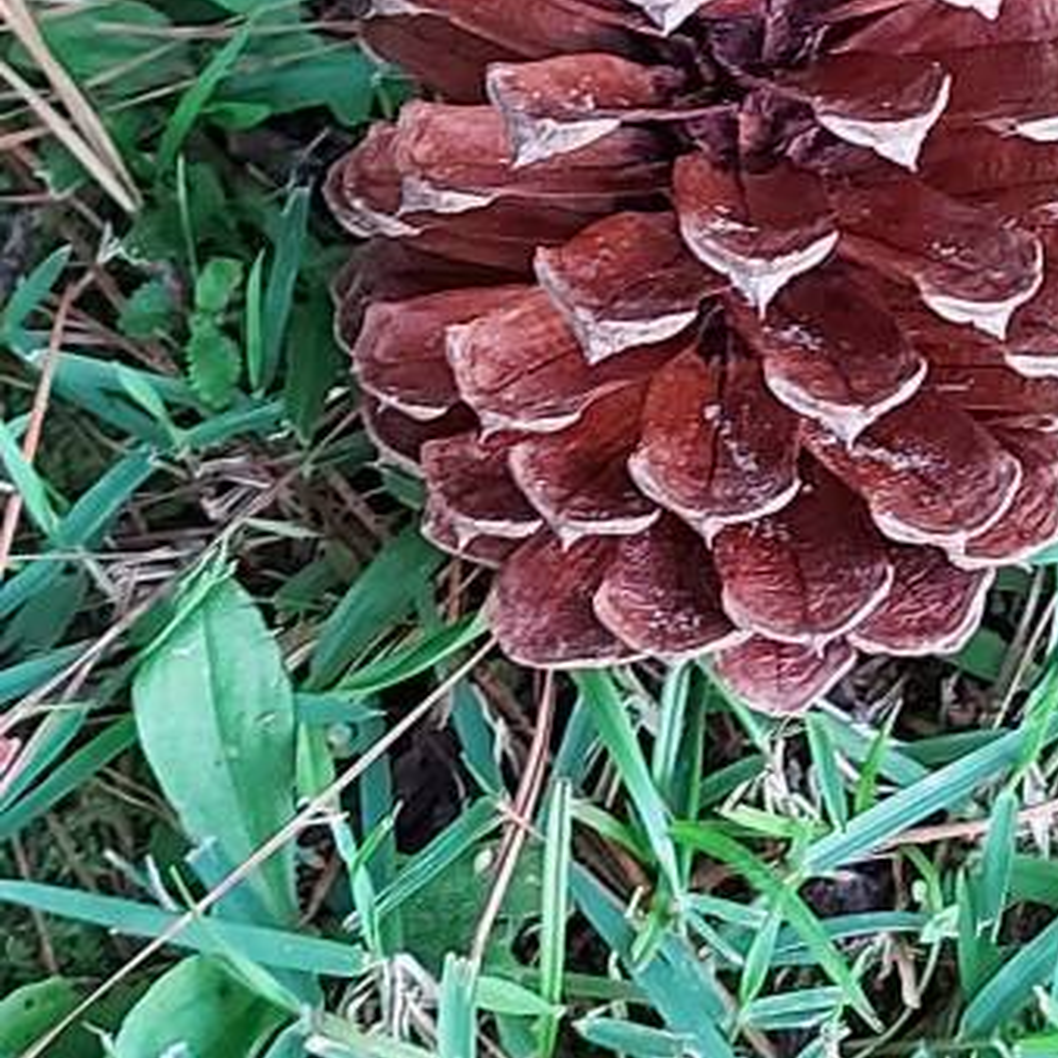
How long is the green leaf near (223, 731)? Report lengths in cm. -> 4.2
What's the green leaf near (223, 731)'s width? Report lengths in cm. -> 1.9
